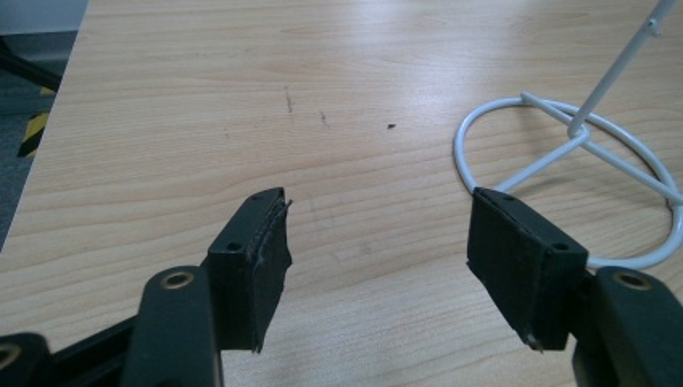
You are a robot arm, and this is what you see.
Input: what is distance between the surface at (587, 174) and the surface at (403, 31)
(A) 40.7cm (B) 19.7cm
Output: (B)
Input: Between the surface at (403, 31) and the surface at (368, 203), which is further from where the shot was taken?
(A) the surface at (403, 31) (B) the surface at (368, 203)
Output: (A)
Input: The surface at (89, 192): less than 40cm from camera?
(A) Yes (B) No
Output: (A)
